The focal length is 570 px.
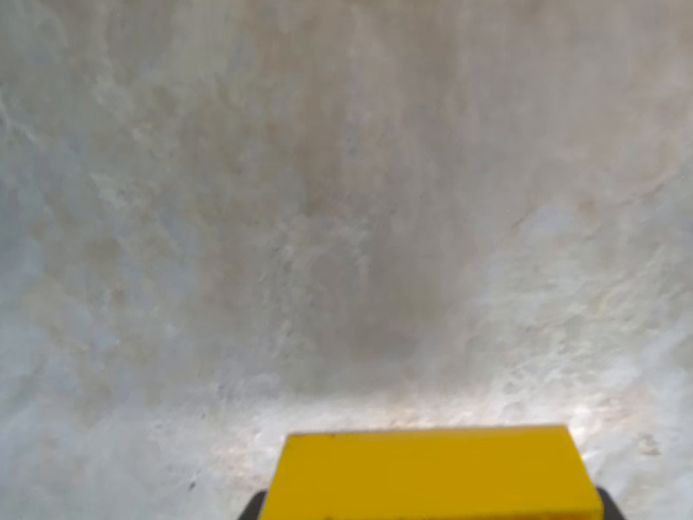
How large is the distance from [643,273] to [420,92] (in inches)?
2.94

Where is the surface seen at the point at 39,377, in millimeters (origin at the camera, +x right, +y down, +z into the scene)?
(-73, 26, 154)

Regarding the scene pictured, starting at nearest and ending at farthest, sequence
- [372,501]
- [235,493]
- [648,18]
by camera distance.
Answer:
[372,501]
[648,18]
[235,493]

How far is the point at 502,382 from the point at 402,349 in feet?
0.092

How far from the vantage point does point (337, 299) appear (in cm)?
14.7

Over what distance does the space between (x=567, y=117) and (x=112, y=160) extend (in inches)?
4.45

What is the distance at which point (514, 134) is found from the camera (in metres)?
0.138

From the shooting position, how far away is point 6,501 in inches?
6.31

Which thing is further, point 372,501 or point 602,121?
point 602,121

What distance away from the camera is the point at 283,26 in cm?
13.6

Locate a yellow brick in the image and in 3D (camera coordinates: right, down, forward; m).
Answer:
(424, 464), at (0.013, 0.030, 0.093)

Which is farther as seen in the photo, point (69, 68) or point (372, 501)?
point (69, 68)

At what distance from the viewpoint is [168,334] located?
151 mm

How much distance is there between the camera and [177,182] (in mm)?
144

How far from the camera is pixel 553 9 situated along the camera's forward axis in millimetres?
132

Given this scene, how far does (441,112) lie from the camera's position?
13.8 centimetres

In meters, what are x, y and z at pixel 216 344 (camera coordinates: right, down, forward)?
(-0.031, 0.019, 0.151)
